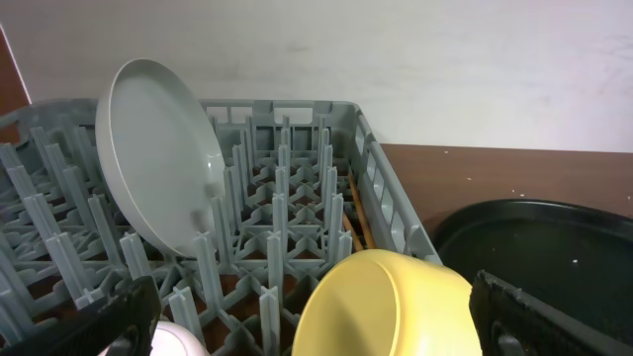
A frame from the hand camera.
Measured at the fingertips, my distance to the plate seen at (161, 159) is 26.4 centimetres.
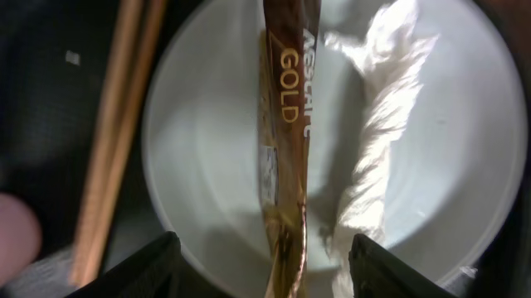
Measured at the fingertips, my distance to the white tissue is 12.0 centimetres.
